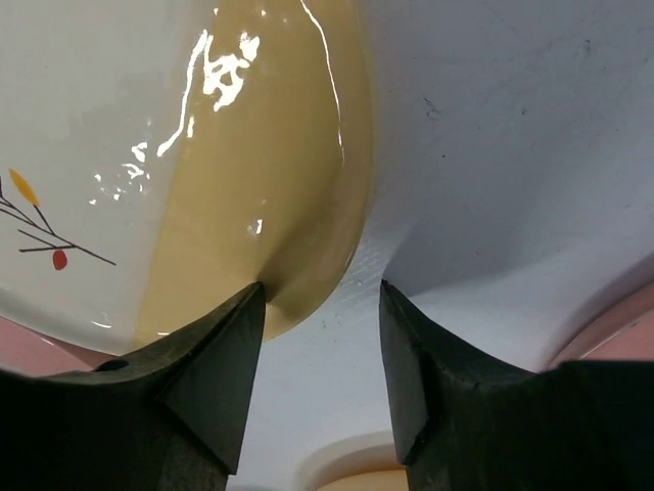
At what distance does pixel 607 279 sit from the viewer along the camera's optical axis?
0.128 metres

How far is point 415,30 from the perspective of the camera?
0.096 meters

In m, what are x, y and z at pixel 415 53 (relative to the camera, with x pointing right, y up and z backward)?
(0.020, 0.047, -0.099)

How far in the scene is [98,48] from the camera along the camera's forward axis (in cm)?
10.9

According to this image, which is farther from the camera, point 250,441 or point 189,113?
point 250,441

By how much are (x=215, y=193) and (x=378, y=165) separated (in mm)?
54

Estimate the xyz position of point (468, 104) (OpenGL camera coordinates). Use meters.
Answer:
(0.035, 0.036, -0.105)

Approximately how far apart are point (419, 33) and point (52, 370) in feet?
0.795

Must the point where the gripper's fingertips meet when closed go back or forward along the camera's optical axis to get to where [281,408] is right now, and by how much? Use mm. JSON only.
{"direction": "forward", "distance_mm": 59}

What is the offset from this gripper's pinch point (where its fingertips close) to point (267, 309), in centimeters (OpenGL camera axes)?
(-2.2, -0.8, -1.0)

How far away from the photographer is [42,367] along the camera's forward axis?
21.5 centimetres

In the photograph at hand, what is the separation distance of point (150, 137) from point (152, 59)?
0.024 metres

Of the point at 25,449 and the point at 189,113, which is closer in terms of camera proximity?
the point at 25,449

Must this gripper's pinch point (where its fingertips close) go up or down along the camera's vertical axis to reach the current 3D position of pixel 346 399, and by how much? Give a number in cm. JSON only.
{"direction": "down", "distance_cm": 5.7}

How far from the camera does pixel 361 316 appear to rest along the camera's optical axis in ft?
0.518

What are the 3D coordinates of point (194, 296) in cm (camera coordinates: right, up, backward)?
(-5.7, -2.1, -16.2)

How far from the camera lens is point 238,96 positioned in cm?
11.0

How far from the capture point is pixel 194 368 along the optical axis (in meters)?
0.077

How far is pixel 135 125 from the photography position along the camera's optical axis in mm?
121

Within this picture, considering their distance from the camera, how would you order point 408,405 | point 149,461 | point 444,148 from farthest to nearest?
point 444,148 → point 408,405 → point 149,461

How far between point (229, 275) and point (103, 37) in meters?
0.084

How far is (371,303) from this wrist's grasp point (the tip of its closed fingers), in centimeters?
2.0

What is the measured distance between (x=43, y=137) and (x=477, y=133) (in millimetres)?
135

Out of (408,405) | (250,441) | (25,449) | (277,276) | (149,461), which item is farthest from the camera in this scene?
(250,441)

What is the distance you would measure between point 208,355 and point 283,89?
7.0 cm

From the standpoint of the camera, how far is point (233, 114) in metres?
0.114

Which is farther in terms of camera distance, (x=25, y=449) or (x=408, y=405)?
(x=408, y=405)
